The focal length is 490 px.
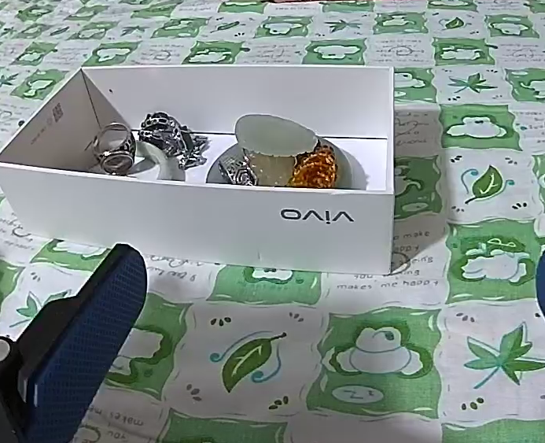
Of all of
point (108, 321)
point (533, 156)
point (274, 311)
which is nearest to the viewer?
point (108, 321)

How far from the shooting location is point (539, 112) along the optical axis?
250mm

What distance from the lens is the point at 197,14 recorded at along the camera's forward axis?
408mm

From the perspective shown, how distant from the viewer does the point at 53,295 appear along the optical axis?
20.2 centimetres

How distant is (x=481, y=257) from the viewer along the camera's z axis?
0.612 ft

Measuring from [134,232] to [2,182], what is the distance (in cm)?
7.4

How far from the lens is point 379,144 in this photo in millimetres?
248

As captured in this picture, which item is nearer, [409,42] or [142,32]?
[409,42]

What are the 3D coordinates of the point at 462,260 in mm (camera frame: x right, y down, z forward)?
(77, 18, 188)

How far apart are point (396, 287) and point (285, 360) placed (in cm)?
5.2

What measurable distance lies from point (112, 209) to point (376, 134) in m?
0.139

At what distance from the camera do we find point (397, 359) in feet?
0.538

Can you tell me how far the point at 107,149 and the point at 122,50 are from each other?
6.21 inches

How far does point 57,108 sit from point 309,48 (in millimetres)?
188

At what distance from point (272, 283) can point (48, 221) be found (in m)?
0.113

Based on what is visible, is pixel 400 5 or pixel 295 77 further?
pixel 400 5

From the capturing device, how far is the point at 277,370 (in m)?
0.169

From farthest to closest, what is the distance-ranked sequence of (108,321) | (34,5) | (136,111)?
1. (34,5)
2. (136,111)
3. (108,321)

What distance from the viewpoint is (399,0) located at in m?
0.386

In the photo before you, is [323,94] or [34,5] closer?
[323,94]

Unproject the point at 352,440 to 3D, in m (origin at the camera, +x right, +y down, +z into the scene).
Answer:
(0.023, 0.073, 0.146)

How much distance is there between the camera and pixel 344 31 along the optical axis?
35.1 centimetres

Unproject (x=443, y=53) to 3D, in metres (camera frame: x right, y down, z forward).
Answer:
(0.121, -0.117, 0.312)
